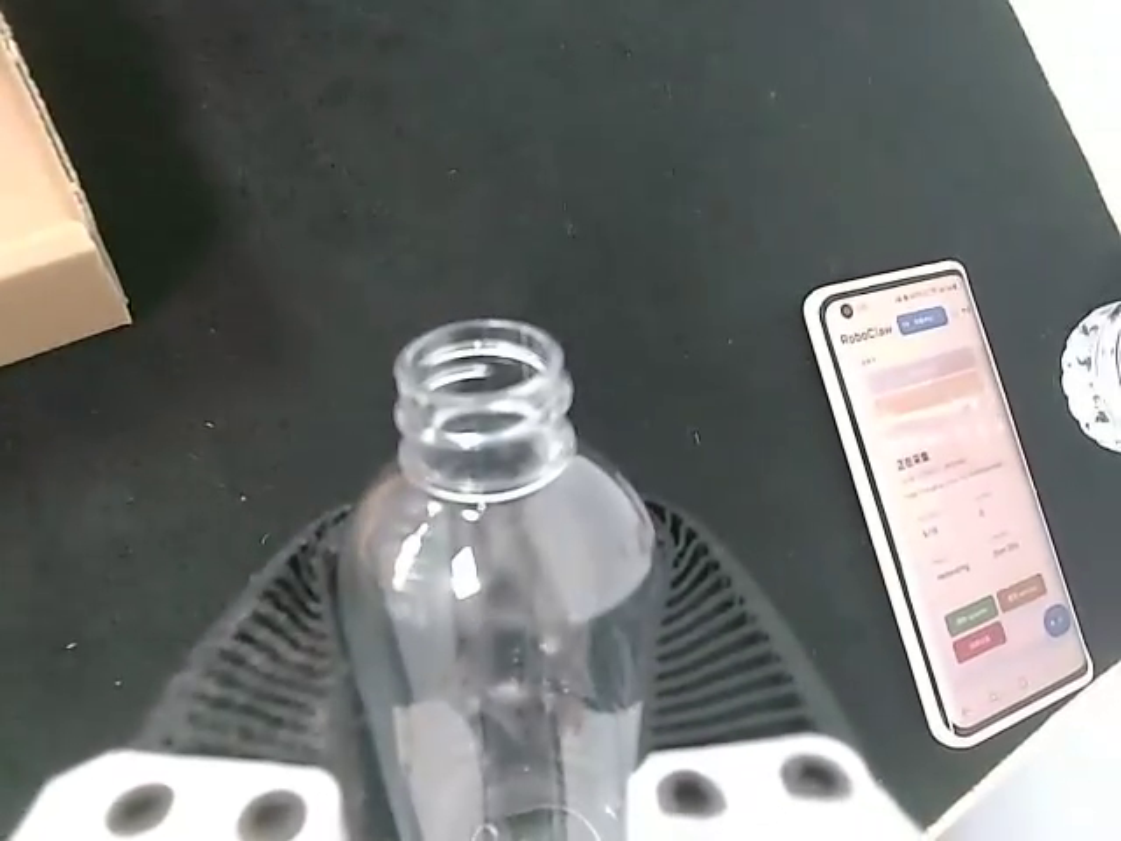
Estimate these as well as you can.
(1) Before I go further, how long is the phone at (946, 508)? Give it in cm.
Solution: Roughly 16.0 centimeters at its longest.
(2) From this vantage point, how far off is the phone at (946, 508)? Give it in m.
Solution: Depth: 0.276 meters.
